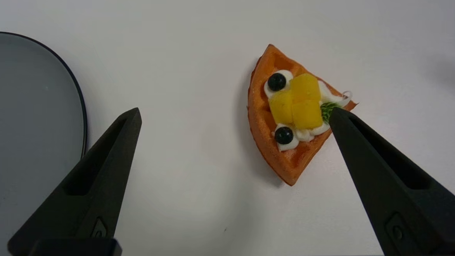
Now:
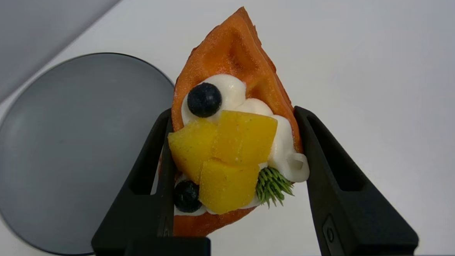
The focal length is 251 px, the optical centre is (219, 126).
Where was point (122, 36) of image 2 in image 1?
out of view
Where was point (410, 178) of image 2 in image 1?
[346, 67]
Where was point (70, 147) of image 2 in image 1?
out of view
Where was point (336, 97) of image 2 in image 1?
[245, 8]
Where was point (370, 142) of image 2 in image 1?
[294, 43]
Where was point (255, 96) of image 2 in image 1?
moved
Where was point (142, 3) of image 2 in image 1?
out of view
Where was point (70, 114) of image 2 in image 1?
out of view
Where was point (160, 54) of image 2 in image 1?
[37, 25]
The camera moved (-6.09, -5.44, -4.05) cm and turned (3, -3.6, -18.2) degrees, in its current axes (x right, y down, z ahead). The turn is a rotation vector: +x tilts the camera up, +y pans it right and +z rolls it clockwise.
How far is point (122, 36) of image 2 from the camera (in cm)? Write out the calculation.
In image 1: out of view, so can't triangulate
Depth ≈ 33.8 cm
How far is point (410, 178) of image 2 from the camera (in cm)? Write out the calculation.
In image 1: (346, 67)
Lens distortion: small
Without the rotation = (346, 67) rotated by (-3, 3.6, 18.2) degrees = (376, 125)
Disparity in y = 125 - 178 = -53 px
Pixels from centre = 125 - 126 = -1 px
Depth = (focal length × move down - pixels from centre × move ahead) / disparity = (251 × (-5.44) - (-1) × (-4.05)) / (-53) = (-1365.44 - 4.05) / (-53) = -1369.49 / (-53) = 25.8 cm
